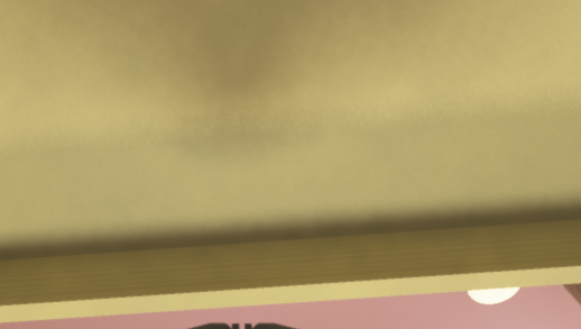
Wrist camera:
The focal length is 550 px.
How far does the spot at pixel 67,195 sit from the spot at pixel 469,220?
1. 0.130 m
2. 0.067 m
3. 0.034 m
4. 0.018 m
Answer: 1
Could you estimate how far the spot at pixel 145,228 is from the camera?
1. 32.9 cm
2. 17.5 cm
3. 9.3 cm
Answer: 2
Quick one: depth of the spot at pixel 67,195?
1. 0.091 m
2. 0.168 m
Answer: 2
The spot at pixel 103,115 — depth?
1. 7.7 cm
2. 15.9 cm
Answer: 2
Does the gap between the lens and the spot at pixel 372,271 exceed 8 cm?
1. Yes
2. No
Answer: 1
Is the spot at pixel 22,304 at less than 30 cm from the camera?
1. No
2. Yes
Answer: 2
